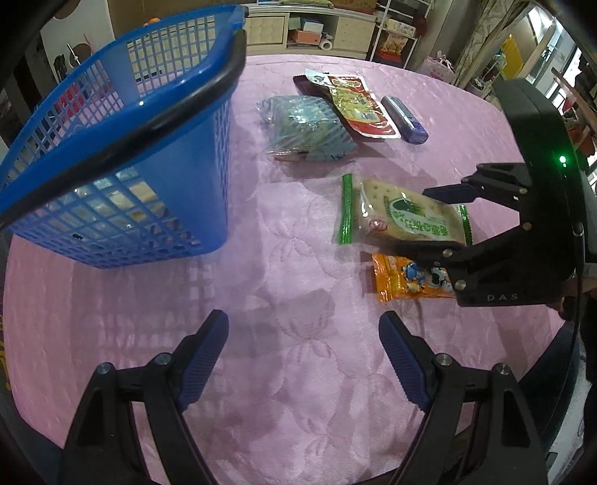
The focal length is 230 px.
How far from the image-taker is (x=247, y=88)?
202mm

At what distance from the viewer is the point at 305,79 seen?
21.3 centimetres

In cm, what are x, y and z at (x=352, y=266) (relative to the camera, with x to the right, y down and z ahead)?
(3.0, 1.0, 13.3)

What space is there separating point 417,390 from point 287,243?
103mm

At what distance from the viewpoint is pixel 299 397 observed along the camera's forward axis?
0.101 m

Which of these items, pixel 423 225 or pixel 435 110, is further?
pixel 435 110

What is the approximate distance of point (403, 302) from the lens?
5.02 inches

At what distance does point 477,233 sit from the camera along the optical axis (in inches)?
6.28

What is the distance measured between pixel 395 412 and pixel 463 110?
16.84 inches

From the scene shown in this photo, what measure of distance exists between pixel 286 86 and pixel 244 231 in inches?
7.44

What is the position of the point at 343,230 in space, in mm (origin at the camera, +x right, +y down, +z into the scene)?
(25, -12, 141)

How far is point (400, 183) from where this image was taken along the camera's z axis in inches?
6.51

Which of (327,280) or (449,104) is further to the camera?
(449,104)

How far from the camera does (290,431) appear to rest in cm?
9.3

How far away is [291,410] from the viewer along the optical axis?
0.322 ft

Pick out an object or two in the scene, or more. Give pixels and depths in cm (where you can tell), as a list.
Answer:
- blue basket [123, 157]
- pink tablecloth [291, 291]: 12.4 cm

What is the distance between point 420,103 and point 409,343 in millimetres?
307
